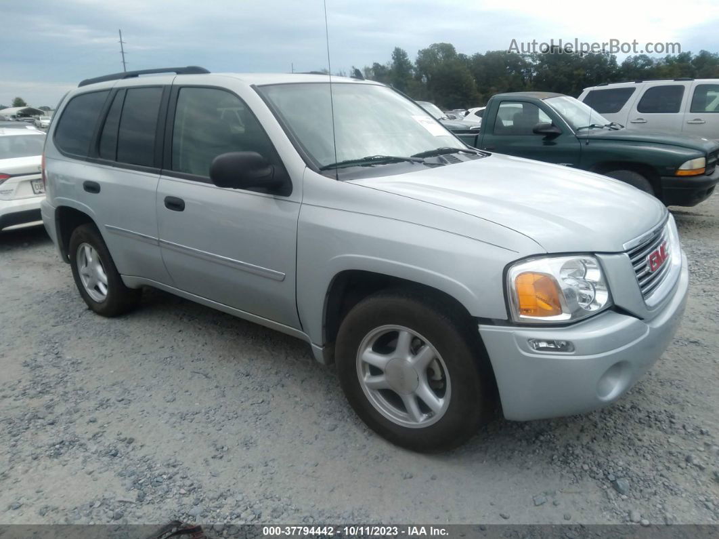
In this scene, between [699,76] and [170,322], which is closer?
[170,322]

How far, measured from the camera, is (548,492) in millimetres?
2486

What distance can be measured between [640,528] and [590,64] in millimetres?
18096

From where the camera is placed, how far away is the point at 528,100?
7594 millimetres

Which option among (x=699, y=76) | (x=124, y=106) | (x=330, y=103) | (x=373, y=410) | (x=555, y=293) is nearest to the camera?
(x=555, y=293)

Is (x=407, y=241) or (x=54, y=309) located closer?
(x=407, y=241)

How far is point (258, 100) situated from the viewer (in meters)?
3.21

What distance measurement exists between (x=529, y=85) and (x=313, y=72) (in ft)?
46.5

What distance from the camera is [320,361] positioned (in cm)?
305

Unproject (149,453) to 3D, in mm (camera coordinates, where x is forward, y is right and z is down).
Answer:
(2848, -1024, 900)

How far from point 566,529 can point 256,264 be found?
192cm

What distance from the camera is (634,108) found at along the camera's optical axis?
10406mm

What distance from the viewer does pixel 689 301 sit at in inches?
176

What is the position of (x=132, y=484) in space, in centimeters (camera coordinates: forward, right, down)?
(263, -103, 97)

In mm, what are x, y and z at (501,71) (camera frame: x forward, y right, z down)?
(11992, 2918, -4067)

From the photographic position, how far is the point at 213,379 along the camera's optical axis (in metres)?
3.59

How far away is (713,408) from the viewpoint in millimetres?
3021

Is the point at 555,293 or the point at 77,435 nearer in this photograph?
the point at 555,293

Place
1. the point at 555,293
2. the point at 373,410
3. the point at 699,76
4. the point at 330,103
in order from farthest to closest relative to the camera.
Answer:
1. the point at 699,76
2. the point at 330,103
3. the point at 373,410
4. the point at 555,293

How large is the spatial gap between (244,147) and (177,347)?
1.59m

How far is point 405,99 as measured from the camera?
162 inches

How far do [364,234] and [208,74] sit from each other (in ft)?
5.58

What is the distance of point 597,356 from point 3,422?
3.05 meters
